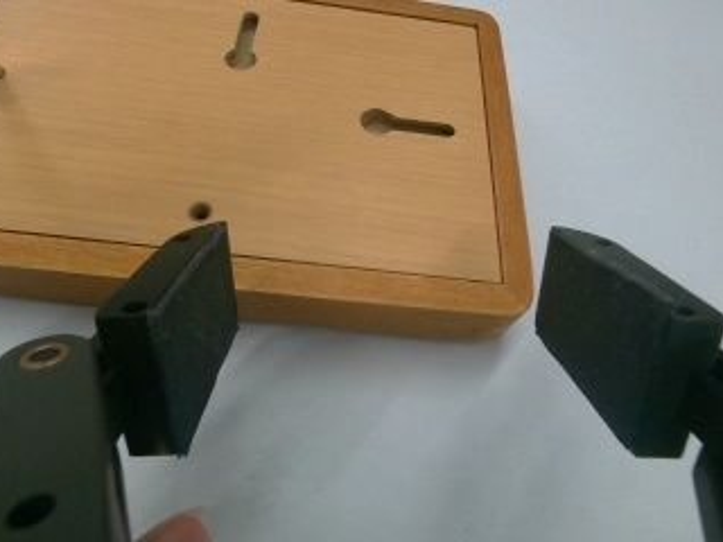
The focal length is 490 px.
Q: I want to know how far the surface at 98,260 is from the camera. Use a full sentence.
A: From where the picture was taken, the surface at 98,260 is about 11.1 cm away.
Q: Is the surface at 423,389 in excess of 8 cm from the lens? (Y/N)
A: Y
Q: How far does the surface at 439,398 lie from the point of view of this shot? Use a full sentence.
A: Seen from the camera, the surface at 439,398 lies at a depth of 12.7 cm.
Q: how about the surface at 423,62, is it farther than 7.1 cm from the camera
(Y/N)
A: Y
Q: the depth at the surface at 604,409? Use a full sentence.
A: The distance between the camera and the surface at 604,409 comes out to 8.6 cm.
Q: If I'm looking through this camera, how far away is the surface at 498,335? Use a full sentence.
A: The z-distance from the camera to the surface at 498,335 is 13.3 cm.
